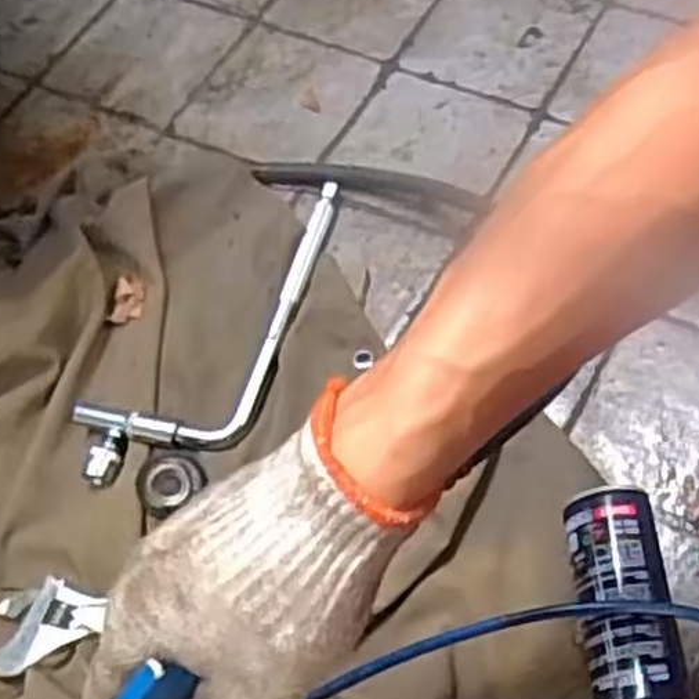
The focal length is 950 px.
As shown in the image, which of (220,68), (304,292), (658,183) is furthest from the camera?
(220,68)

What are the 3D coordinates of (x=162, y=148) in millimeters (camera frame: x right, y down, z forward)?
(-153, -171, 888)

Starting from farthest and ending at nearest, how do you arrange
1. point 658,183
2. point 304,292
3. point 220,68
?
point 220,68 → point 304,292 → point 658,183

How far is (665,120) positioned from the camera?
0.320 m

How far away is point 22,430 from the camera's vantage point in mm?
770

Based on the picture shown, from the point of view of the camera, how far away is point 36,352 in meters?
0.771

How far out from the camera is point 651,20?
2.847 ft

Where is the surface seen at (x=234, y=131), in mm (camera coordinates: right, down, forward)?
(-93, -189, 895)

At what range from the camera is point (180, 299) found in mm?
810

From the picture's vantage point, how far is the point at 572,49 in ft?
2.842

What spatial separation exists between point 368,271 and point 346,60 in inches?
9.17

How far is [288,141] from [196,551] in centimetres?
59.0

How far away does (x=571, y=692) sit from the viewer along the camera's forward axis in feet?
1.908

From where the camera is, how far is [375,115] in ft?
2.882

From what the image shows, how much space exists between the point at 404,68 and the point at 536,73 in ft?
0.400

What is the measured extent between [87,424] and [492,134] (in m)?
0.409

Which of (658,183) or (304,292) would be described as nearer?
(658,183)

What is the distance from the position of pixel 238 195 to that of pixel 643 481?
0.422 metres

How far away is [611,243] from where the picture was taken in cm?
32.5

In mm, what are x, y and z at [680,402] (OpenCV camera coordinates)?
(246, 39, 671)

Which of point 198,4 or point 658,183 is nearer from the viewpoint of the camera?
point 658,183

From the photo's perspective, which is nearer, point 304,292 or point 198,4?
point 304,292

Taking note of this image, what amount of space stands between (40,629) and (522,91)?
0.581 meters
